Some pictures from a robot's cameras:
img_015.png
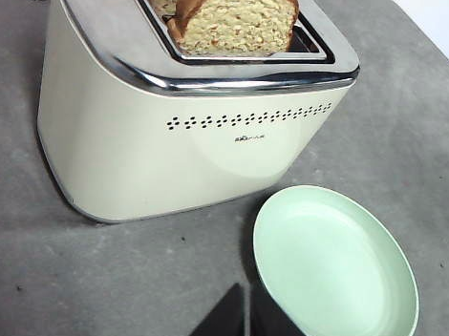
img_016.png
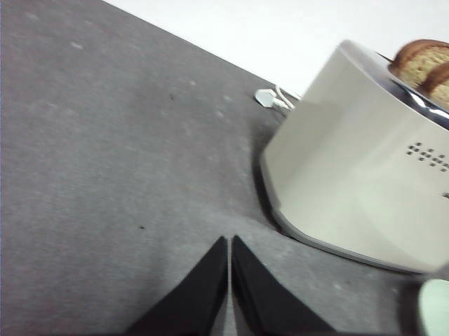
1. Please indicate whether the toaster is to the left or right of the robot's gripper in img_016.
Right.
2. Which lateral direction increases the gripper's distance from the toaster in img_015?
Right.
